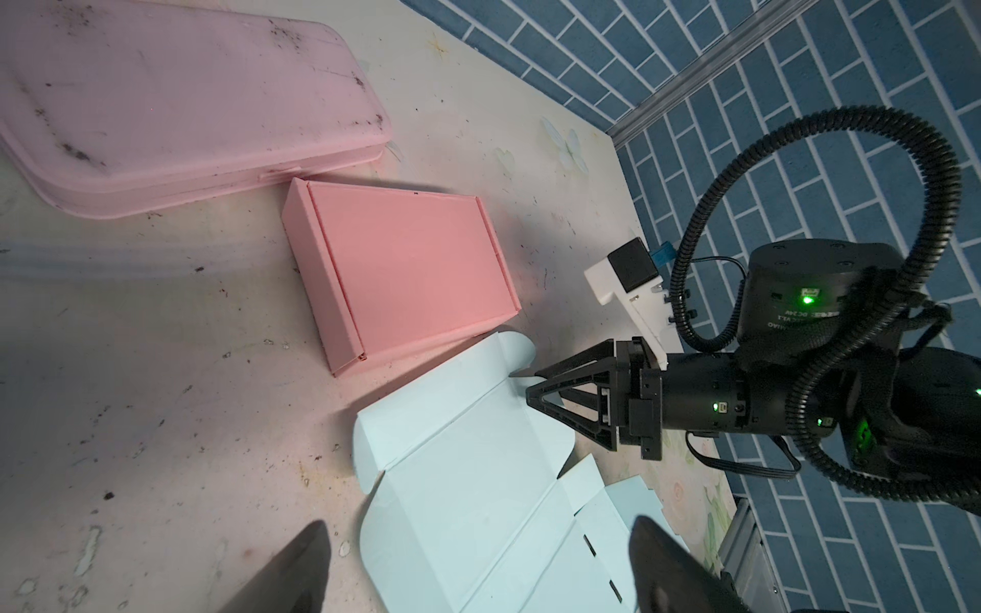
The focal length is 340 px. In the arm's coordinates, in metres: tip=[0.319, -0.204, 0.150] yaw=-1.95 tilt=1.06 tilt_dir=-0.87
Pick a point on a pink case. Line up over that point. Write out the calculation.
Pink case: pixel (161, 107)
Going straight down, the gripper lands at: (309, 517)
Gap right in the picture ~ -0.112 m
Gap up in the picture ~ 0.177 m
Picture right, in the arm's axes = (cos(yaw), sin(yaw)) = (cos(-1.95), sin(-1.95)) = (-0.370, -0.929)
Picture up, in the arm's axes = (-sin(yaw), cos(yaw)) = (0.929, -0.370)
Move = gap right * picture right + gap up * picture up = -0.112 * (-0.370, -0.929) + 0.177 * (0.929, -0.370) = (0.206, 0.039) m
Goal = tip + move = (0.319, -0.204) + (0.206, 0.039) = (0.525, -0.165) m
Length of the move = sqrt(0.206**2 + 0.039**2) = 0.210 m
Already lined up (within 0.02 m)? 0.210 >= 0.02, so no
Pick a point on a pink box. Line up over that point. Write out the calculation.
Pink box: pixel (400, 258)
Going straight down, the gripper lands at: (309, 517)
Gap right in the picture ~ 0.017 m
Gap up in the picture ~ 0.142 m
Picture right, in the arm's axes = (cos(yaw), sin(yaw)) = (cos(-1.95), sin(-1.95)) = (-0.370, -0.929)
Picture up, in the arm's axes = (-sin(yaw), cos(yaw)) = (0.929, -0.370)
Move = gap right * picture right + gap up * picture up = 0.017 * (-0.370, -0.929) + 0.142 * (0.929, -0.370) = (0.126, -0.068) m
Goal = tip + move = (0.319, -0.204) + (0.126, -0.068) = (0.445, -0.272) m
Length of the move = sqrt(0.126**2 + (-0.068)**2) = 0.143 m
Already lined up (within 0.02 m)? 0.143 >= 0.02, so no
